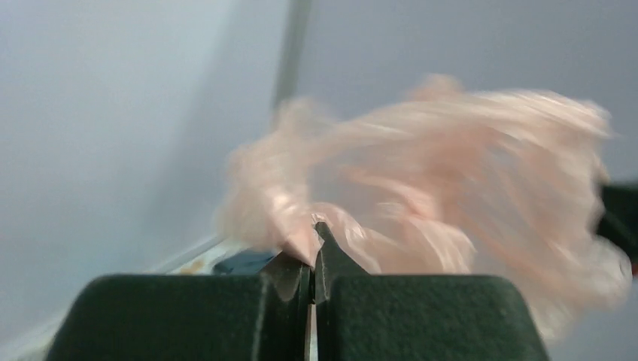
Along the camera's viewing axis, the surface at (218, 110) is 69.9 cm out.
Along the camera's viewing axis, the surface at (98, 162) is 52.9 cm out.
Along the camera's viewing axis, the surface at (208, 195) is 80.7 cm out.
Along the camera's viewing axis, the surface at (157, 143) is 61.0 cm out.
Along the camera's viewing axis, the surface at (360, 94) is 72.2 cm out.
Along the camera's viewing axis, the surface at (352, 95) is 73.3 cm out.
